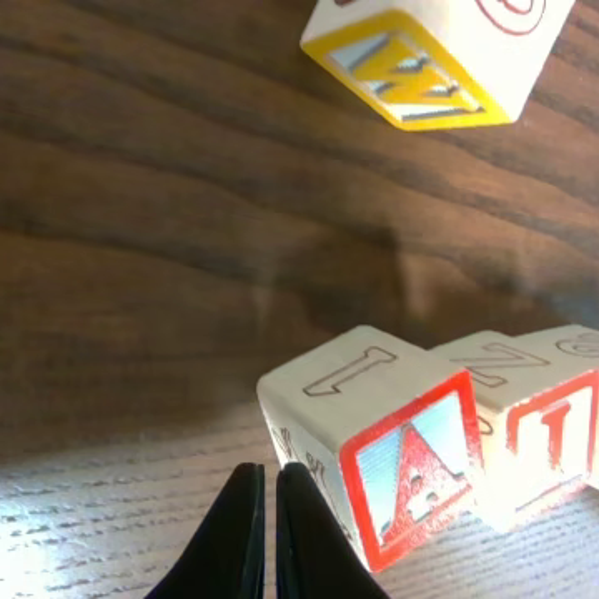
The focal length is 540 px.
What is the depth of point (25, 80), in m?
0.08
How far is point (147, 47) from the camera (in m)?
0.09
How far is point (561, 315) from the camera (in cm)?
15.4
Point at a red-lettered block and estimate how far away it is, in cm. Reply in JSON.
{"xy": [538, 393], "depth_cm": 10.7}
